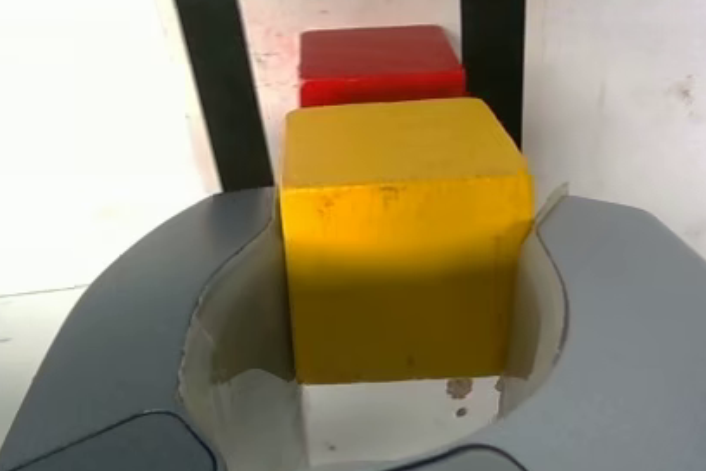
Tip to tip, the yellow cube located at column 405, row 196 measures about 5.2 centimeters.
